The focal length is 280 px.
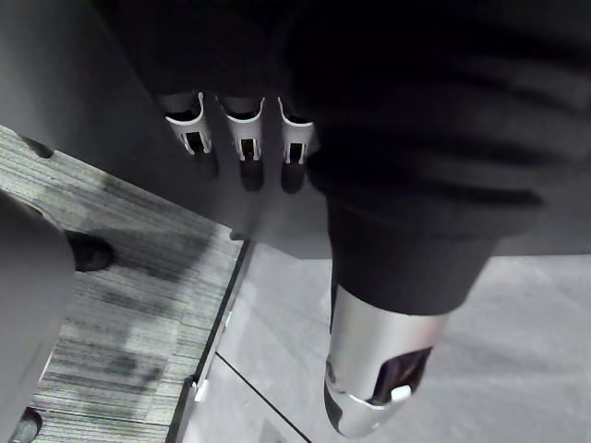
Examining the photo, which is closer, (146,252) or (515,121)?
(515,121)

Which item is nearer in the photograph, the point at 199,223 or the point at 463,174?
the point at 463,174

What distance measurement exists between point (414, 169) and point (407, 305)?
0.035 m

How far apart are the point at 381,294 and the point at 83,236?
0.672m

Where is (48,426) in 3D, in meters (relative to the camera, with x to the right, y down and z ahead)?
(-0.519, 0.404, 0.562)

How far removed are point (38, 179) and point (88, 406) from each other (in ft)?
1.587

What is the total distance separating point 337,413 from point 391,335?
0.062m

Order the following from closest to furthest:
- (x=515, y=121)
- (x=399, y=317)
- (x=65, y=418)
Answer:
(x=515, y=121), (x=399, y=317), (x=65, y=418)

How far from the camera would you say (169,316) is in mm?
687

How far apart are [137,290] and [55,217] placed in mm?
216

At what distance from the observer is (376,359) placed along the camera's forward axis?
0.261ft

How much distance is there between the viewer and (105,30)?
12.5cm

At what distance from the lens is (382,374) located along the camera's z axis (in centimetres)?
8.3

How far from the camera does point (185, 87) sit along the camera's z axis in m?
0.068

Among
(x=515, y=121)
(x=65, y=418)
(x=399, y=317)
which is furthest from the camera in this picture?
(x=65, y=418)

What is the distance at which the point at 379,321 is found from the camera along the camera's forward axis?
7.2cm

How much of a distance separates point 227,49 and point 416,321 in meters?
0.073

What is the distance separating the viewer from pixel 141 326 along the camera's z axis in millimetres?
654

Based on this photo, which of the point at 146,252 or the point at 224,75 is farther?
the point at 146,252

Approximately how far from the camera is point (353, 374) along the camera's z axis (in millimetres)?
87

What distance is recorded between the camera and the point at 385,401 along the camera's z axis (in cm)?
9.9

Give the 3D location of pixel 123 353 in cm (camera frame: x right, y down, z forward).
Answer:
(-40.5, 28.0, 63.5)

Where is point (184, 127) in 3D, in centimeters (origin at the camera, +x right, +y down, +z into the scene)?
(-5.4, -4.6, 12.8)
